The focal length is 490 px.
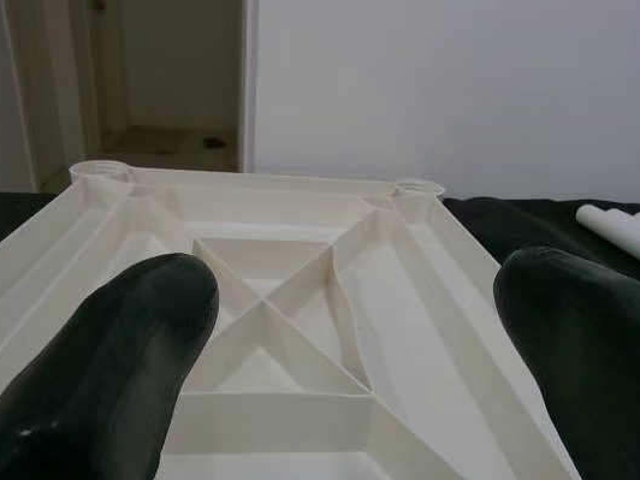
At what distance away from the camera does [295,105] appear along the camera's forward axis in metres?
0.525

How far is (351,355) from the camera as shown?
0.265 m

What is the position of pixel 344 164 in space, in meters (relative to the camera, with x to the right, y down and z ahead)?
(0.029, -0.086, 0.561)

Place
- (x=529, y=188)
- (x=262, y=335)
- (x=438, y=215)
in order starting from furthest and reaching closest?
(x=529, y=188) > (x=438, y=215) > (x=262, y=335)

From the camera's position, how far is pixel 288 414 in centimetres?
21.9

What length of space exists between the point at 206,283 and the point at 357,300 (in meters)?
0.254

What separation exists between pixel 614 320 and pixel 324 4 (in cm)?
48.4

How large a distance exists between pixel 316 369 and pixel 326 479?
0.058 m

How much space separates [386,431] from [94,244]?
0.785 ft

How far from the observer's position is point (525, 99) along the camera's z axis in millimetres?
558

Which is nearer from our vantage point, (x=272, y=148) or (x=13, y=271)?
(x=13, y=271)

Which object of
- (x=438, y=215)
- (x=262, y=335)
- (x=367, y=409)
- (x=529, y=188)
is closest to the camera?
(x=367, y=409)

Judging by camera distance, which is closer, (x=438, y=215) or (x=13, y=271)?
(x=13, y=271)

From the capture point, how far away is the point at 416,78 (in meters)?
0.530

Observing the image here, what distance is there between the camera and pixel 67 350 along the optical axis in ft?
0.209

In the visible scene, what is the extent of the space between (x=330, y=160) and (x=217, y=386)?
0.355 m

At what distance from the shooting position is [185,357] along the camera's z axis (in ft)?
0.283

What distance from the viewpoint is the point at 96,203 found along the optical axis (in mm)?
443

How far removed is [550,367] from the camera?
3.27 inches

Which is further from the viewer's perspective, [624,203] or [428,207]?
[624,203]

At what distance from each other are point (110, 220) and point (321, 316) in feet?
0.614

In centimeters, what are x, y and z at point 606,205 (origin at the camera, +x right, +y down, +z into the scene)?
(35.5, -4.3, 60.3)

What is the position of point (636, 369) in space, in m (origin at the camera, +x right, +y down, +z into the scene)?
(0.042, 0.017, 0.064)
